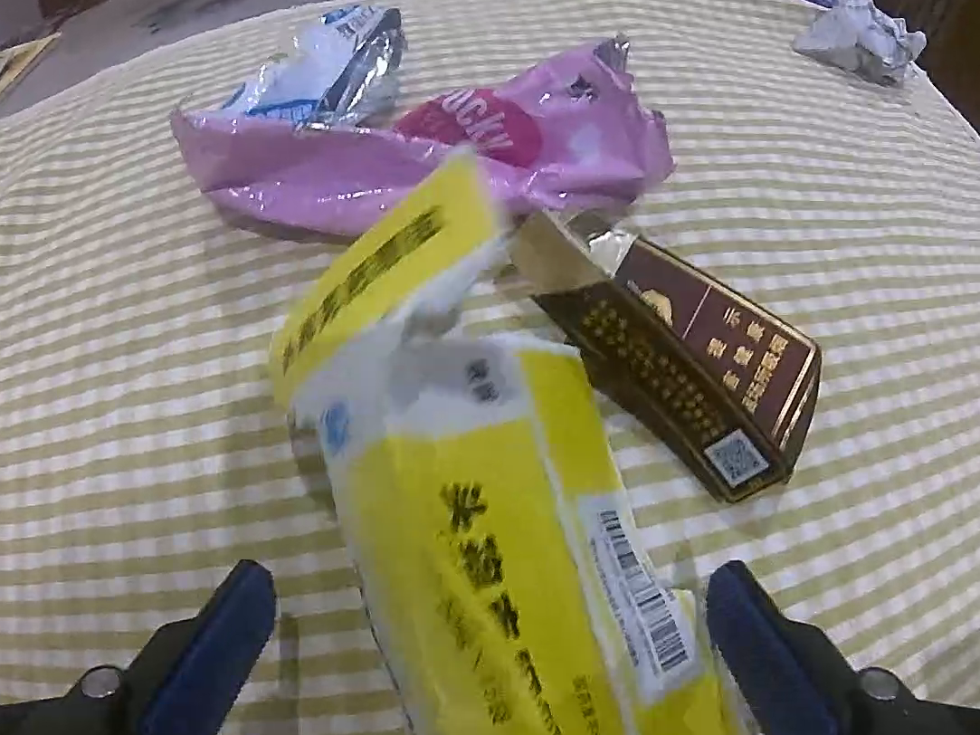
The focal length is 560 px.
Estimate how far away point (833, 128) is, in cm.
20.6
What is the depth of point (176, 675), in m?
0.071
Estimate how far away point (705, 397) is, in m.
0.122
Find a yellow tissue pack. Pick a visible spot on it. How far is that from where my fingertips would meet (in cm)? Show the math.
Where the fingertips would meet: pixel (490, 561), depth ≈ 13.1 cm
Yellow tissue pack: pixel (574, 731), depth ≈ 8.5 cm
Forward = object depth − fingertip depth = 8.5 − 13.1 = -4.6 cm
Right of the fingertips ≈ 1.5 cm
Down from the fingertips ≈ 2.0 cm
Total distance = √(forward² + right² + down²) = √((-4.6)² + 1.5² + 2.0²) = 5.2 cm
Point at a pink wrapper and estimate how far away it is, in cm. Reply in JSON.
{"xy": [564, 135], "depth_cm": 14.5}
